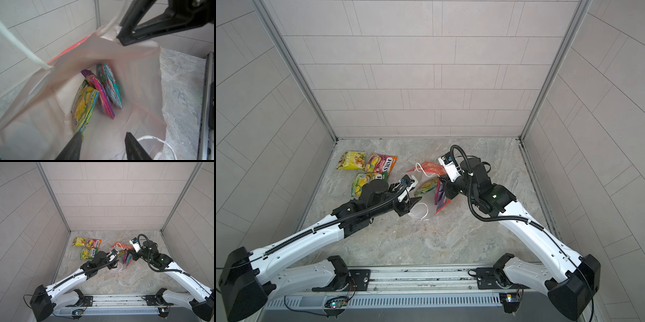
Prompt: What's the camera depth reading for the yellow-green packet at pixel (83, 108) in millimeters?
Response: 211 mm

Prompt: At what distance from the camera does the purple packet at pixel (102, 97) appear in millimeters?
Response: 263 mm

Prompt: What is the distance between the purple packet at pixel (102, 97) and the yellow-green packet at pixel (83, 108), measured point to point in millimeters?
Response: 69 mm

Prompt: How far does the camera sit from the teal packet at pixel (110, 85) in millimeters?
Response: 280 mm

Prompt: closer one? the spot at (105, 19) / the spot at (181, 107)
Response: The spot at (181, 107)

Prompt: Which is at less depth: the spot at (179, 54) or the spot at (114, 77)?
Response: The spot at (114, 77)

